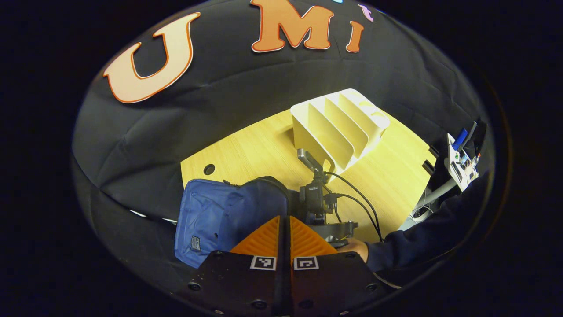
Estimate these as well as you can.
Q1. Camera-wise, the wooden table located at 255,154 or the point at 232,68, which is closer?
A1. point at 232,68

